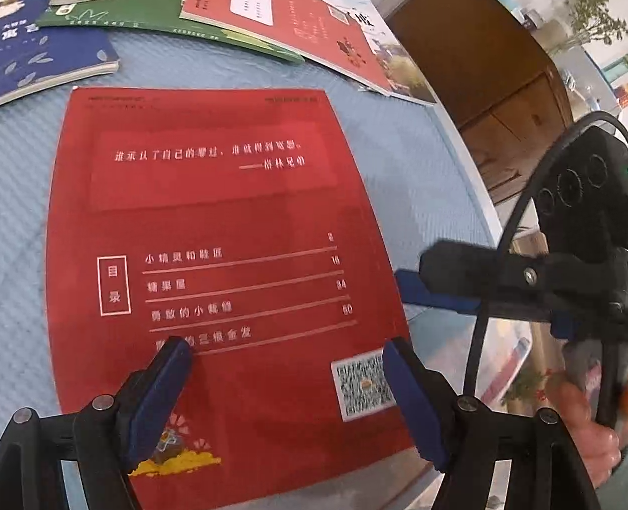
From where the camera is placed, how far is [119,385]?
0.095m

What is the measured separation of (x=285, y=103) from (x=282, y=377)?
161 millimetres

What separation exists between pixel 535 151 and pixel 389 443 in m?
0.975

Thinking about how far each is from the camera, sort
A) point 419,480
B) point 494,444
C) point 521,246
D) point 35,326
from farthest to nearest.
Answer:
point 521,246, point 419,480, point 35,326, point 494,444

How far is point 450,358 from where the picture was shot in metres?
0.231

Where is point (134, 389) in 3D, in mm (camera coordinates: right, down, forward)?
(-50, 39, 71)

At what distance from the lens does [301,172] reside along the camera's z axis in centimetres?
16.5

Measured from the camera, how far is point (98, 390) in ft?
0.295

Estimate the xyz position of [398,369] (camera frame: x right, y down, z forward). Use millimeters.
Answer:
(30, 39, 99)

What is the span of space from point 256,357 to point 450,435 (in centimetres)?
8.5

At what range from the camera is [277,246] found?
14.4 centimetres

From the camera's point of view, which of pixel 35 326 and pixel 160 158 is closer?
pixel 35 326

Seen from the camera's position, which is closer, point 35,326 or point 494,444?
point 494,444

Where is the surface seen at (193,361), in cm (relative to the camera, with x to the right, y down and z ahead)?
(-4.8, 4.3, 11.3)

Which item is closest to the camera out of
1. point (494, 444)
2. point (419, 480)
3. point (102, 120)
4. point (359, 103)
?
point (494, 444)

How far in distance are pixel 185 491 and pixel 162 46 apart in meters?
0.263

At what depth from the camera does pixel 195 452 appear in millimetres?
100

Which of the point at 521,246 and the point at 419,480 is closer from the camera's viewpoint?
the point at 419,480

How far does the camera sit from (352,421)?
128 mm

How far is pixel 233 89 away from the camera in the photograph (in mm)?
173

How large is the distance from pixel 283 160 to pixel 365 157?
0.336 feet

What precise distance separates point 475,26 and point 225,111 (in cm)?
59.0

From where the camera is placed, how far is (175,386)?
3.51 inches
